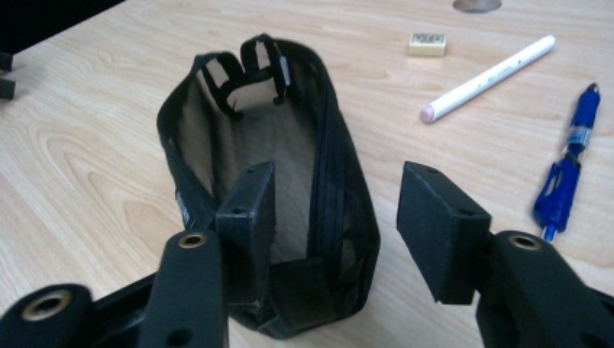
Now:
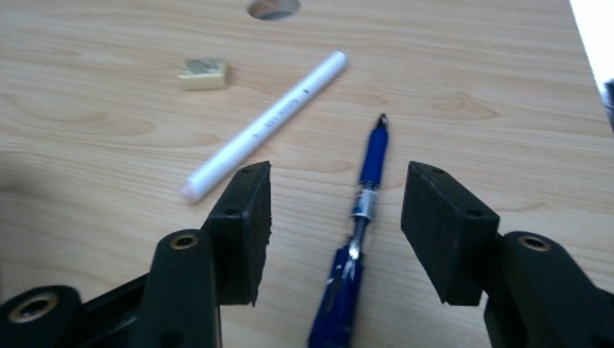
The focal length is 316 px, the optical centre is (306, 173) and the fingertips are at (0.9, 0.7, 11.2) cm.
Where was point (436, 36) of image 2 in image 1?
out of view
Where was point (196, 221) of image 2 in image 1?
[430, 133]
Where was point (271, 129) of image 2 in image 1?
[489, 85]
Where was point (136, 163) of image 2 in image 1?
[380, 95]
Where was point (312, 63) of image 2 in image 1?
[516, 45]
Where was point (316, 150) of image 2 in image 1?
[526, 103]
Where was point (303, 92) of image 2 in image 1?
[517, 62]
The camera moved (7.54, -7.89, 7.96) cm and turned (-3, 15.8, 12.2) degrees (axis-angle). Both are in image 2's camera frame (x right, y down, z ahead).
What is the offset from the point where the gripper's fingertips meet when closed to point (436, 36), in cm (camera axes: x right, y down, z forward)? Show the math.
Same point in image 1: out of view, so can't triangulate
Estimated depth ≈ 24.8 cm
Right of the camera = (x - centre x) · depth / focal length = (436 - 306) · 24.8 / 316 = 10.2 cm
Down from the camera = (y - centre y) · depth / focal length = (36 - 173) · 24.8 / 316 = -10.8 cm
Offset = (right, down, depth) - fingertips = (10.2, -10.8, 24.8) - (0.9, 0.7, 11.2) = (9.3, -11.5, 13.6) cm
Would closing now pinch that exact spot? no
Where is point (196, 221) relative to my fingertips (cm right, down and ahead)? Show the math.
Same point in image 1: (430, 133)
Lens distortion: small
Corrected for the turn = (430, 133) rotated by (3, -15.8, -12.2) degrees = (326, 104)
Shift in x = 326 - 196 = 130 px
Pixels from centre = 326 - 306 = 20 px
Depth = (focal length · move right - pixels from centre · move ahead) / shift = (316 · 7.54 - 20 · 7.96) / 130 = (2382.64 - 159.2) / 130 = 2223.44 / 130 = 17.1 cm
Right of the camera = (x - centre x) · depth / focal length = (196 - 306) · 17.1 / 316 = -6.0 cm
Down from the camera = (y - centre y) · depth / focal length = (221 - 173) · 17.1 / 316 = 2.6 cm
Offset = (right, down, depth) - fingertips = (-6.0, 2.6, 17.1) - (0.9, 0.7, 11.2) = (-6.9, 1.9, 5.9) cm
Would closing now pinch that exact spot? no
